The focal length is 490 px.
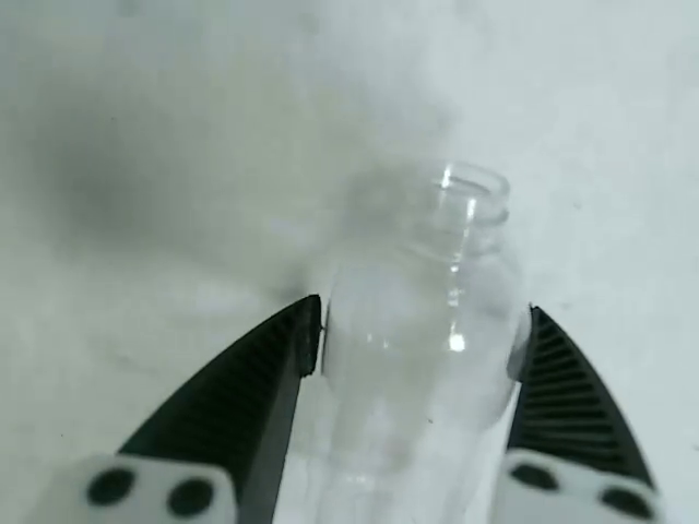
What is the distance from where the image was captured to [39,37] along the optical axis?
0.367ft

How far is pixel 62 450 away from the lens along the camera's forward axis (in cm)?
17.0

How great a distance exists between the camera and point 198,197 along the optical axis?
0.423 feet

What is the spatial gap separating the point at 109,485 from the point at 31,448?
0.127m

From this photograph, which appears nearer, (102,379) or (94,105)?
(94,105)

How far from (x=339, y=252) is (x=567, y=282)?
62 mm

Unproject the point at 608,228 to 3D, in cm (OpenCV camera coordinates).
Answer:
(6.4, -0.9, 12.7)

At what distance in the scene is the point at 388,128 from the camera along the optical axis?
0.120 m

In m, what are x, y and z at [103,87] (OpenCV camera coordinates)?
(-0.061, -0.042, 0.118)

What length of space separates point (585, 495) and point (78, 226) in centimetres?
13.3

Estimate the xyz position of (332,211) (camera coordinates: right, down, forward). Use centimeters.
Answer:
(-0.7, -1.3, 12.9)

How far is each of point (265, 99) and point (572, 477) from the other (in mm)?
100

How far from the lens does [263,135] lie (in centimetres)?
12.1

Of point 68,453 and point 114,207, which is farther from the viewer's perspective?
point 68,453

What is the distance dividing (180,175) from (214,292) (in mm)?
34

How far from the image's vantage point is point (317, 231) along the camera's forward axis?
13.2 centimetres

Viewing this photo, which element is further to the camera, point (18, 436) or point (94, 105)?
point (18, 436)

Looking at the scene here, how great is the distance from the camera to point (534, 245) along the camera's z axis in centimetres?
13.0

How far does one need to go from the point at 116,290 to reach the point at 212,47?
7.4cm

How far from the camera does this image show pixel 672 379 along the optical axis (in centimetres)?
14.3

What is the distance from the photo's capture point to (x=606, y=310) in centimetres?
13.6
